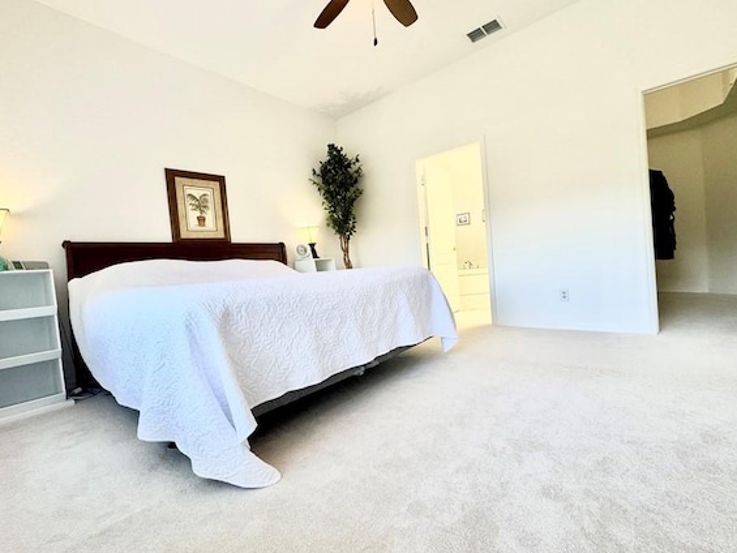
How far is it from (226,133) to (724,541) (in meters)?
4.23

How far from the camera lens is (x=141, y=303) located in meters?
1.46

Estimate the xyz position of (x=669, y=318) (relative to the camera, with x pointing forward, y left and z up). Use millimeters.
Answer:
(3401, -2918, -411)

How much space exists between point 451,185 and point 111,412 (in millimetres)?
5396

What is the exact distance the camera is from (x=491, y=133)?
360 centimetres

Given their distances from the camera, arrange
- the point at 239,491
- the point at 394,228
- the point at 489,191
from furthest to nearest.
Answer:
the point at 394,228 → the point at 489,191 → the point at 239,491

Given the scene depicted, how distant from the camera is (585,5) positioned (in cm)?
298

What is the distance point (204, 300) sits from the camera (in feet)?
4.26

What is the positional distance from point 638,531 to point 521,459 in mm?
384

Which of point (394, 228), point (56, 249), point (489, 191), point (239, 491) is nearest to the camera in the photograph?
point (239, 491)

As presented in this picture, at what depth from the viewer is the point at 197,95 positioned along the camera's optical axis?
338 centimetres

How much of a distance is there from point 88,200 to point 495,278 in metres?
3.76

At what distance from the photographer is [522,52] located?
10.9ft

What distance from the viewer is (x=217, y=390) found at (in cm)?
126

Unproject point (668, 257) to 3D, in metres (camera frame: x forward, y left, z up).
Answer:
(3.80, -3.25, 0.21)

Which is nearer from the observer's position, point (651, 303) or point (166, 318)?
point (166, 318)

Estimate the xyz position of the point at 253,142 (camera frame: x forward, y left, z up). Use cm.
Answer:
(387, 130, 151)

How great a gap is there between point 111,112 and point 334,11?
6.54 feet

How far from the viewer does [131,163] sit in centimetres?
292

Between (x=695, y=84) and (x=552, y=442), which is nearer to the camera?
(x=552, y=442)

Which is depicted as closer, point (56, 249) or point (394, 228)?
point (56, 249)

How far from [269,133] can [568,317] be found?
3.77 meters

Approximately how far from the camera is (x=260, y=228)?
3.90 meters
